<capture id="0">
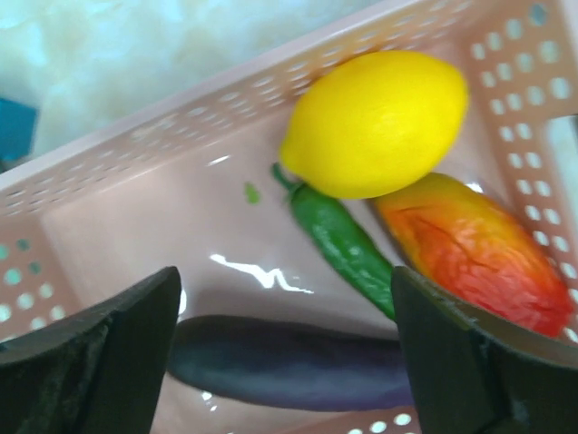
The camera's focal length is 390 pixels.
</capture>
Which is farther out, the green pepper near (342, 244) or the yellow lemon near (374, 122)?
The green pepper.
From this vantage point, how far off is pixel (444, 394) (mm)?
About 97 millimeters.
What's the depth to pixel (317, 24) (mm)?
About 220 millimeters.
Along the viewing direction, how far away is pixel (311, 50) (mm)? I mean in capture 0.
About 146 millimeters.
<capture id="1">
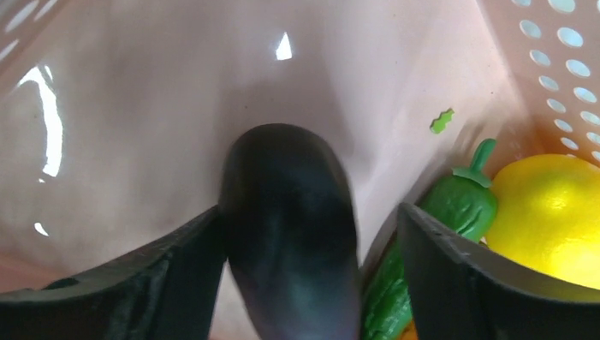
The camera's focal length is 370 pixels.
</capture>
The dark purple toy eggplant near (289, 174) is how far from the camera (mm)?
About 119 millimeters.
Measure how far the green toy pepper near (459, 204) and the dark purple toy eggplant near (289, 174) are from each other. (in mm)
About 95 millimeters.
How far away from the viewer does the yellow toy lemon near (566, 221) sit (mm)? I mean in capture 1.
About 154 millimeters.
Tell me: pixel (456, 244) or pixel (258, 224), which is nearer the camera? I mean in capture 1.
Pixel (456, 244).
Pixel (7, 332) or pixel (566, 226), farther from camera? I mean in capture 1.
Pixel (566, 226).
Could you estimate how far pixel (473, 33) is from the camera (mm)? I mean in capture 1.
About 149 millimeters.
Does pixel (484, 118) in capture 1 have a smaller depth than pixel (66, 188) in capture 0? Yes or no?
Yes.
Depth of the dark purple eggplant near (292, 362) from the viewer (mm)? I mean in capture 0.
About 202 millimeters.
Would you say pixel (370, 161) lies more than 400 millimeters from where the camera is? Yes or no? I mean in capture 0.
No.
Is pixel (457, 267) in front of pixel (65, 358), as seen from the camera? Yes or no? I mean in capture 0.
No.
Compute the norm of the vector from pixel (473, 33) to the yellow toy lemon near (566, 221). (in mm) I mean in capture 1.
About 92 millimeters.
